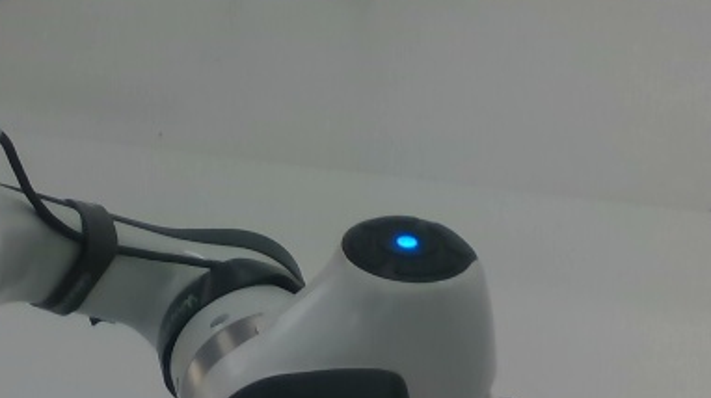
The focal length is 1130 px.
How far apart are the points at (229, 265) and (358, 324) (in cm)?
10.6
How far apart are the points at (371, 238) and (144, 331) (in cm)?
15.9
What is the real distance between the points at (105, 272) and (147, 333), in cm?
5.7
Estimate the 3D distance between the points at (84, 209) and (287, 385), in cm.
15.7
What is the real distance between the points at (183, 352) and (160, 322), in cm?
4.1
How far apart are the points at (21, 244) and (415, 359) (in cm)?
21.2
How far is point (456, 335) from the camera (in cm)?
58.5
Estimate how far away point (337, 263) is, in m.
0.594
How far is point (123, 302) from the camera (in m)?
0.658
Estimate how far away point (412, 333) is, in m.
0.579
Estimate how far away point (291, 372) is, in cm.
57.7
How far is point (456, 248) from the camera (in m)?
0.593
